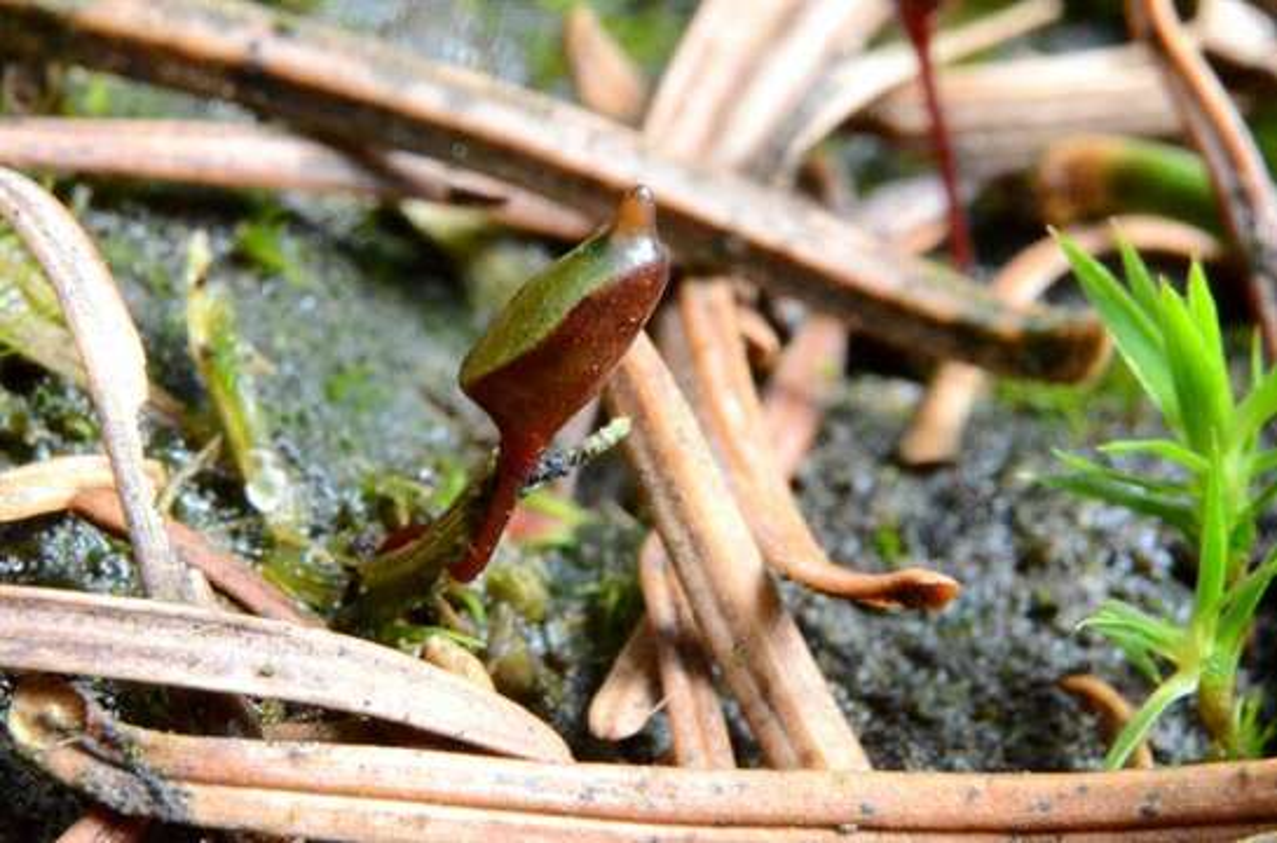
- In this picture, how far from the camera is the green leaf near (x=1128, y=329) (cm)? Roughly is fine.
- About 6 centimetres.
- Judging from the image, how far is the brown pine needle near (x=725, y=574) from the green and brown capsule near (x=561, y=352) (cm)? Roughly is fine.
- About 1 centimetre.
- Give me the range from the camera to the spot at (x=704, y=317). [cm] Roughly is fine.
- About 6 centimetres.
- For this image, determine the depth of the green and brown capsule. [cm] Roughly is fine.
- About 5 centimetres.
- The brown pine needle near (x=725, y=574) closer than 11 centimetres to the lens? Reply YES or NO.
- YES.
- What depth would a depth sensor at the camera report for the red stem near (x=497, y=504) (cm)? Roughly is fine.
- About 5 centimetres.
